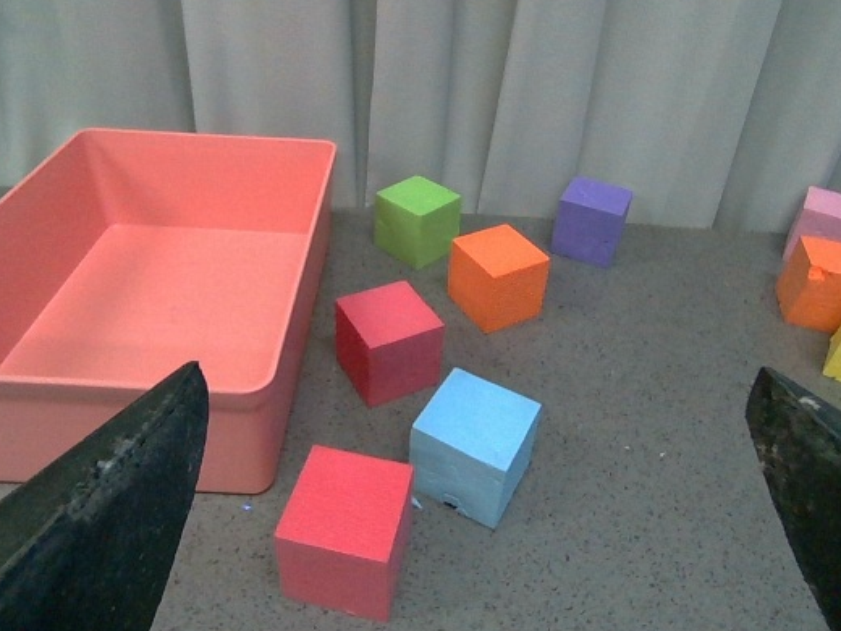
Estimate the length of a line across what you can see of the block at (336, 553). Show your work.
Physical size ≈ 8.2 cm
Edge pixels: (323, 607), (362, 455)
Apparent size = √((362 − 323)² + (607 − 455)²) = 157 px
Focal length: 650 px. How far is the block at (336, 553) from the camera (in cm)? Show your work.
Distance = focal length × physical size ÷ apparent size = 650 × 8.2 ÷ 157 = 33.9 cm
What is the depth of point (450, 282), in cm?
58.5
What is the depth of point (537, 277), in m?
0.545
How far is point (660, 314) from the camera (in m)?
0.591
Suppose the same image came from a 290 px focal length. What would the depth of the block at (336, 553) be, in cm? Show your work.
Distance = focal length × physical size ÷ apparent size = 290 × 8.2 ÷ 157 = 15.1 cm
